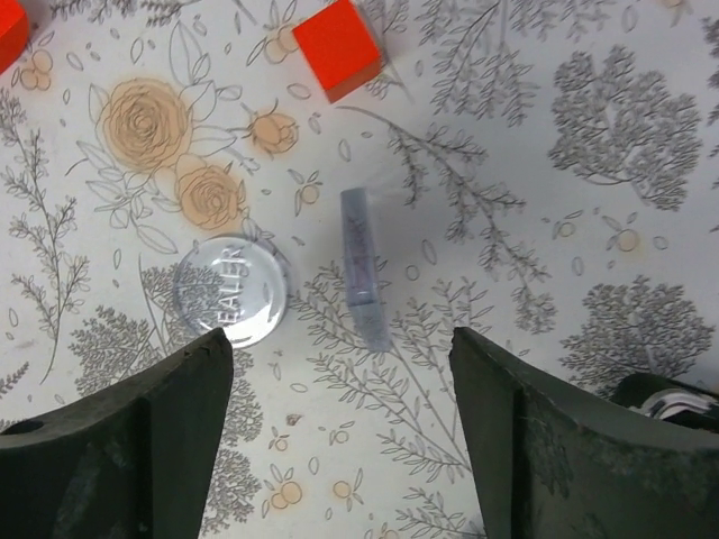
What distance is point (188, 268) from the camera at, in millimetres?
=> 212 millimetres
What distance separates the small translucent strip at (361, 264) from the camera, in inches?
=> 8.2 inches
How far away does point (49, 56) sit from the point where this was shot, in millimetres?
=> 203 millimetres
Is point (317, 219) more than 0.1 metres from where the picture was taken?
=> Yes
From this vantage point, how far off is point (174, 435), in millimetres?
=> 95 millimetres
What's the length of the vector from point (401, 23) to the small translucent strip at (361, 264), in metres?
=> 0.099 metres
